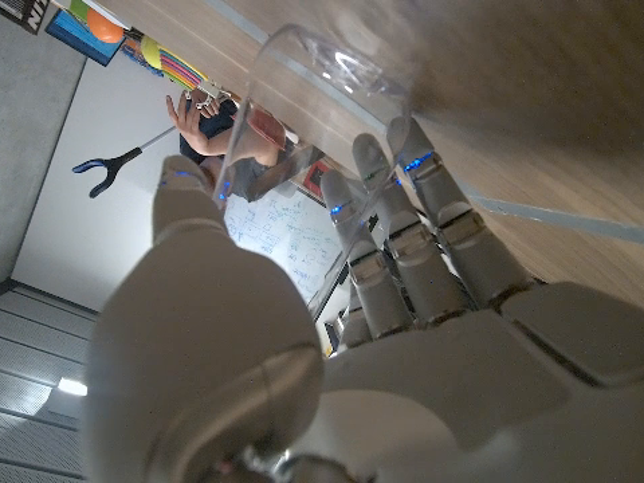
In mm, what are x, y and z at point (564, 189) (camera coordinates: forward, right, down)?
(126, 101, -20)

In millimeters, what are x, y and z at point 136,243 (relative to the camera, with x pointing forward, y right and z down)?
(2043, -1286, 16)

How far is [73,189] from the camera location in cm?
189.7

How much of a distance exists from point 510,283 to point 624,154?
0.048 m

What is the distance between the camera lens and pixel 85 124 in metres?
1.833

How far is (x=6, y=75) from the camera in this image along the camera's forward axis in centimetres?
135.3

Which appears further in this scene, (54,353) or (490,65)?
(54,353)

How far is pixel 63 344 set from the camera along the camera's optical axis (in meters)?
1.763

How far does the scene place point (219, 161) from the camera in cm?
128.9

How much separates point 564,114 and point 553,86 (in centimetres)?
1.2

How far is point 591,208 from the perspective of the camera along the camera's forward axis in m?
0.128

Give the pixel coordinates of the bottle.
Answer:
(321, 70)

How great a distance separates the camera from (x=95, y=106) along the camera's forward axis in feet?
5.997

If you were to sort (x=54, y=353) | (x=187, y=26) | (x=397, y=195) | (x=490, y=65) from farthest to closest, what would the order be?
(x=54, y=353), (x=187, y=26), (x=397, y=195), (x=490, y=65)

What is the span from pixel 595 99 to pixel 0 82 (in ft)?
6.751

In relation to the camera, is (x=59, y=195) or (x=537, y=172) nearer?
(x=537, y=172)

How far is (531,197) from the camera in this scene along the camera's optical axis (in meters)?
0.154

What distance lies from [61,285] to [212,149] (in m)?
1.845
